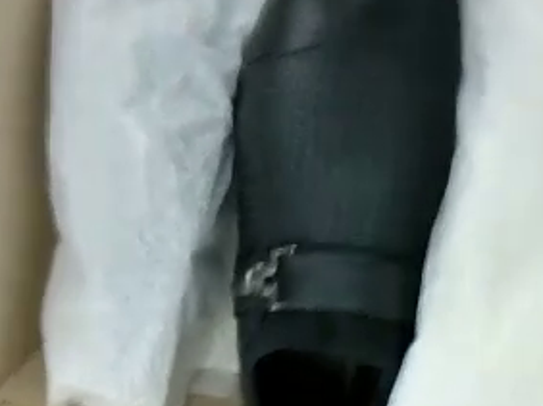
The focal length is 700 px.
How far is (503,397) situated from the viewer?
0.954 ft

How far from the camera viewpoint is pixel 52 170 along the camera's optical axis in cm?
31.7

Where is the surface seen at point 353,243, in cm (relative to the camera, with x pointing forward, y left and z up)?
(26.7, -3.1, -1.5)

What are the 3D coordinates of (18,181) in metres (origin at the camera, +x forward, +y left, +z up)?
(0.340, 0.129, 0.012)

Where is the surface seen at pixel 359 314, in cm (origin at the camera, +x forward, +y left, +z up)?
(26.6, -3.4, -4.3)

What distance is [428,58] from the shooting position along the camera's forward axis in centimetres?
26.0

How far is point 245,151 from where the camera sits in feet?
0.958

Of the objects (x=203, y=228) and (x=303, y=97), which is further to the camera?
(x=203, y=228)

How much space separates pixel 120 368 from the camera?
0.318m

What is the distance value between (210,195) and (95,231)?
54 millimetres

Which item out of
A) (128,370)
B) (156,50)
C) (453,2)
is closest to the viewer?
(453,2)

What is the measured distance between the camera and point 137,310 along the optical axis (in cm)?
31.0

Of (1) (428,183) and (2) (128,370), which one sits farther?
(2) (128,370)

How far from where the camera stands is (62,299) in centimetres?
33.3

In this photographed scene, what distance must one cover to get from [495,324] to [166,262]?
5.61 inches

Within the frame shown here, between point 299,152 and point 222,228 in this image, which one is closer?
point 299,152

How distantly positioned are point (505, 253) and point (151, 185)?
14.6 cm

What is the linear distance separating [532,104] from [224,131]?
131mm

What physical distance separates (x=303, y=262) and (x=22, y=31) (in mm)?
171

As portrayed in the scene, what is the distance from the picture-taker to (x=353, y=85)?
0.869 ft

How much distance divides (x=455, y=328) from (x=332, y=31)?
0.124 m

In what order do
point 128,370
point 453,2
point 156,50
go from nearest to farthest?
point 453,2 < point 156,50 < point 128,370

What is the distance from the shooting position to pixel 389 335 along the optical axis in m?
0.266
